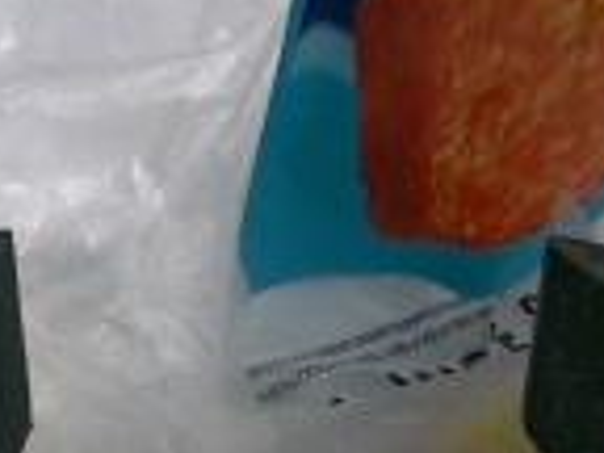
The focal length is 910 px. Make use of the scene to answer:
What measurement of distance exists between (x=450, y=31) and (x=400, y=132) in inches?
1.01

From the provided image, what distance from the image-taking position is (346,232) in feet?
0.715

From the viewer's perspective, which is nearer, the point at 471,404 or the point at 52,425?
the point at 52,425

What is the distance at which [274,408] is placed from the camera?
0.724 feet

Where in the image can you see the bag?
(23, 241)

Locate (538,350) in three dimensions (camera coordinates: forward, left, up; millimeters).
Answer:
(122, -31, -16)

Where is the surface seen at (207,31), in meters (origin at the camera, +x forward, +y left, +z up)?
(0.249, 0.026, 0.052)

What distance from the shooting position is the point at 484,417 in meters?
0.240

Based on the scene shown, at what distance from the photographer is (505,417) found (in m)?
0.241

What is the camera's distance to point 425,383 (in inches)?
9.42

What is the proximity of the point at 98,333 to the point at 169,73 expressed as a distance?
0.071m

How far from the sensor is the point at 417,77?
179 millimetres

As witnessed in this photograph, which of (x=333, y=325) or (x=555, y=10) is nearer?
(x=555, y=10)

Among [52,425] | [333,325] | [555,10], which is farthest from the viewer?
[333,325]

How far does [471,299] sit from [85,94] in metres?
0.114

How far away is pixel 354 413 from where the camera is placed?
0.228m

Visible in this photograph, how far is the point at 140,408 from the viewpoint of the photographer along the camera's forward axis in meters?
0.209

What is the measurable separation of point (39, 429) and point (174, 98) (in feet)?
0.301
